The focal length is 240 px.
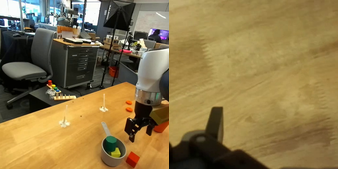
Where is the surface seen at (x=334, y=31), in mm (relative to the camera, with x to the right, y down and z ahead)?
(64, -42, 194)

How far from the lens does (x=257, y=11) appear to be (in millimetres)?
192

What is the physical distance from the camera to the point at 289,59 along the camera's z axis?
0.650ft

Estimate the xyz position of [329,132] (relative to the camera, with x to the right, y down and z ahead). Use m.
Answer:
(0.065, 0.041, 0.208)

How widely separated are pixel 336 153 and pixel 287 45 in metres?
0.103

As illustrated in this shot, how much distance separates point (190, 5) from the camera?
0.193 m

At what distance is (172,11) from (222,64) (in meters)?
0.059

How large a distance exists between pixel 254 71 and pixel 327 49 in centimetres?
6.1

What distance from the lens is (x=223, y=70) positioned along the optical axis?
201 millimetres

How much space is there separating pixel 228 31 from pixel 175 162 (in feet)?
0.392

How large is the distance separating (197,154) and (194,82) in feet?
0.346

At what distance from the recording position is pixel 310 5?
191 mm

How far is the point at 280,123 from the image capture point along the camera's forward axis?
0.208 meters

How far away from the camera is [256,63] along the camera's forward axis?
0.654ft

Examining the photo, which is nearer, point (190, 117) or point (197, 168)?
point (197, 168)

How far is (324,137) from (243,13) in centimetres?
12.5

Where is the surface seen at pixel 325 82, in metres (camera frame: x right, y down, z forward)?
(0.059, -0.002, 0.201)

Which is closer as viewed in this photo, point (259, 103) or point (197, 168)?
point (197, 168)

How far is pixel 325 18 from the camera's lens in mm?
192

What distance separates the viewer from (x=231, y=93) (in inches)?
8.03

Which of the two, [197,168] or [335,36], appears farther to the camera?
[335,36]
